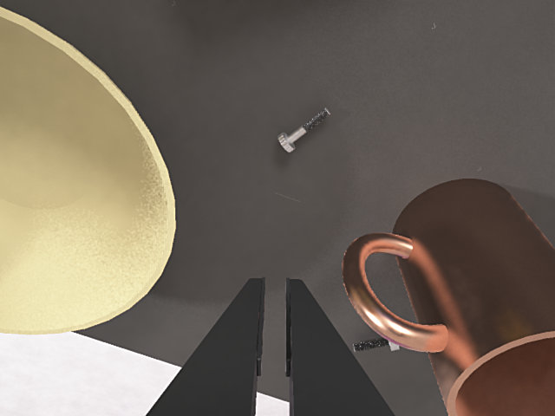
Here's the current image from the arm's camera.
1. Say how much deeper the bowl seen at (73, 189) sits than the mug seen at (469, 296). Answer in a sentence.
Along the optical axis, the bowl seen at (73, 189) lies beyond the mug seen at (469, 296) by 2.2 in.
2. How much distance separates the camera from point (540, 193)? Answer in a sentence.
The camera depth at point (540, 193) is 9.4 in.
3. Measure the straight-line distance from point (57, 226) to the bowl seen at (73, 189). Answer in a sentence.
The distance separating point (57, 226) and the bowl seen at (73, 189) is roughly 1.0 in.
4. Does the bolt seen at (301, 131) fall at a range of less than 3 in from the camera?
no
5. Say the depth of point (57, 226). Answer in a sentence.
Point (57, 226) lies at roughly 9.6 in from the camera.
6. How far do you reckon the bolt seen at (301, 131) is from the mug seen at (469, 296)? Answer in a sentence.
The segment joining the bolt seen at (301, 131) and the mug seen at (469, 296) has a length of 3.9 in.
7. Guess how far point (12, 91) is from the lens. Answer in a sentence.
The camera sees point (12, 91) at a depth of 8.1 in.
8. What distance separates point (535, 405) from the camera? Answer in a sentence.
From the viewpoint of this photo, point (535, 405) is 7.8 in away.
